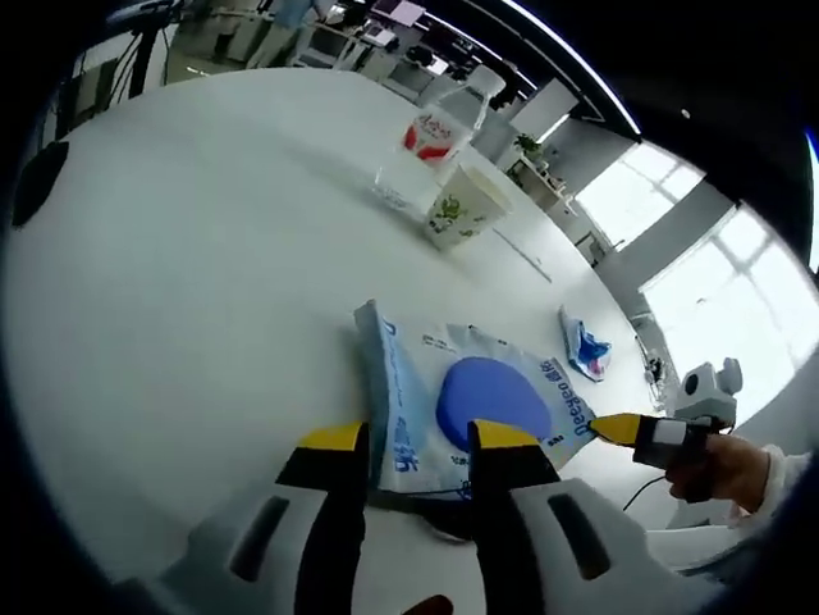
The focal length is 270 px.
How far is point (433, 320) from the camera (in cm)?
21.4
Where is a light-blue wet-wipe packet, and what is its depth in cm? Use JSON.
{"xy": [493, 383], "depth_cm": 18.3}
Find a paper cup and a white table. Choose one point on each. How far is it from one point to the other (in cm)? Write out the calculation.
Paper cup: pixel (463, 205), depth ~ 24.1 cm
White table: pixel (193, 282), depth ~ 11.4 cm
Offset in the image plane ~ 18.9 cm
Depth offset = 24.1 - 11.4 = 12.7 cm
Straight-line distance = sqrt(offset in the image plane**2 + depth offset**2) = sqrt(18.9**2 + 12.7**2) = 22.8 cm
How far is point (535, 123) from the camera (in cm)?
427.5
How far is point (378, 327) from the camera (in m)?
0.145
